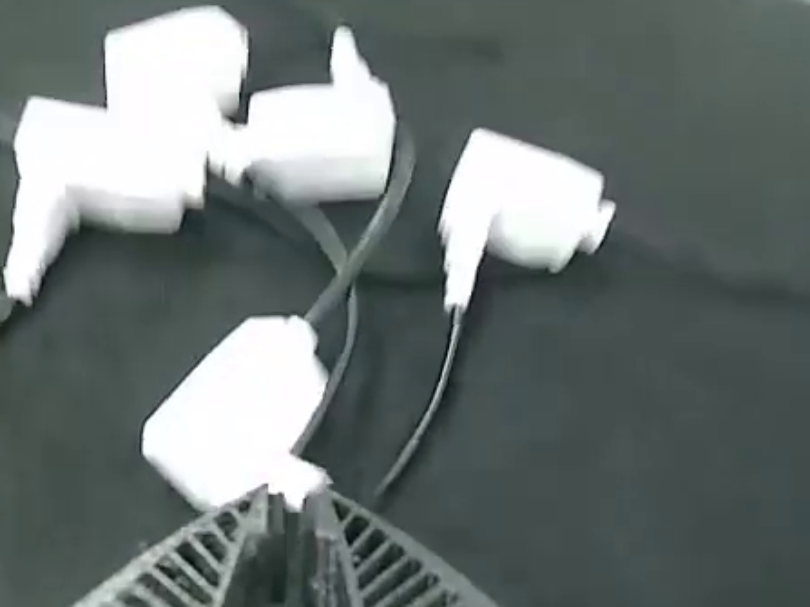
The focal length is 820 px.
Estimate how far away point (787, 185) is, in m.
0.316
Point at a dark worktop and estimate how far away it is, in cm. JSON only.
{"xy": [718, 493], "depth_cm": 25.1}
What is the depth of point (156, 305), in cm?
25.4
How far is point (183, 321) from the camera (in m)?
0.253
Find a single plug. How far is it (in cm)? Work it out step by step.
Position in the image: (522, 207)
Edges: (441, 211), (574, 255)
Size in the image = sqrt((574 - 441)^2 + (255 - 211)^2) = 140 px
Actual size ≈ 4.7 cm
Depth = focal length * actual size / size in the image = 820 * 4.7 / 140 = 27.5 cm
